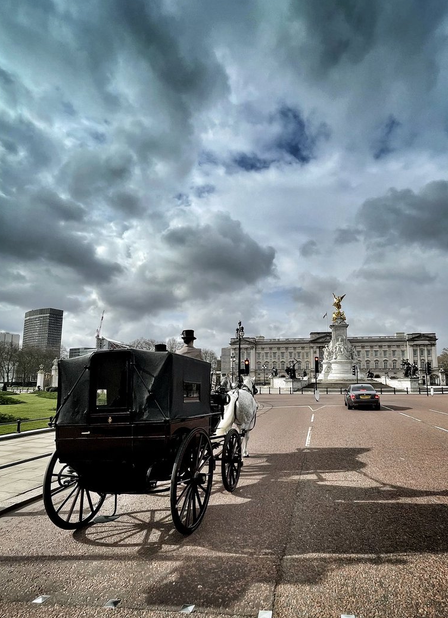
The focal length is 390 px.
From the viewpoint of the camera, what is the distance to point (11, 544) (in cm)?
492

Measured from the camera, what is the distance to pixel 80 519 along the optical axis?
17.1 ft

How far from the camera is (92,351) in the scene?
5185mm

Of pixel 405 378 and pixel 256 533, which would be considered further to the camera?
pixel 405 378

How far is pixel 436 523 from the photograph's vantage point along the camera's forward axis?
16.8ft

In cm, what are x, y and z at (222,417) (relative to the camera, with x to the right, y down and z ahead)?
(-3, 233, 815)

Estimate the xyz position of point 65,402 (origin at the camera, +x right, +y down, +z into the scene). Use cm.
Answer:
(-207, 125, 512)

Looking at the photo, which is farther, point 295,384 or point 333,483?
point 295,384

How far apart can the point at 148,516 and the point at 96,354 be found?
265 centimetres

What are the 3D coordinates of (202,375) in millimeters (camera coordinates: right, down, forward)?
(-350, 1109, 6314)

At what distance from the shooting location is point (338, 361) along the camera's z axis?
68.9m

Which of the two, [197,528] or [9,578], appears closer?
[9,578]

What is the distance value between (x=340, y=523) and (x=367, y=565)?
114 centimetres

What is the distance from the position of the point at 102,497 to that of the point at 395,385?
74499 mm

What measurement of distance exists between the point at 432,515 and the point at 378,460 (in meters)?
3.78

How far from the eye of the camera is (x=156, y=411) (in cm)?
487

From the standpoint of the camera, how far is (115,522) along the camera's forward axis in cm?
555

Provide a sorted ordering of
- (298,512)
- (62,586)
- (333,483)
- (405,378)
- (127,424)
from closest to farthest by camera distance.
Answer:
(62,586), (127,424), (298,512), (333,483), (405,378)

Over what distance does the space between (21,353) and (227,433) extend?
82964 millimetres

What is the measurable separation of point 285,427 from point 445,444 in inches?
258

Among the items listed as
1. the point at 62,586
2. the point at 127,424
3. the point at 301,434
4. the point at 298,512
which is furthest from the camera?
the point at 301,434

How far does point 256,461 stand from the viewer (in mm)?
9420

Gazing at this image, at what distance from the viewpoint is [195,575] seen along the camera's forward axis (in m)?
3.95
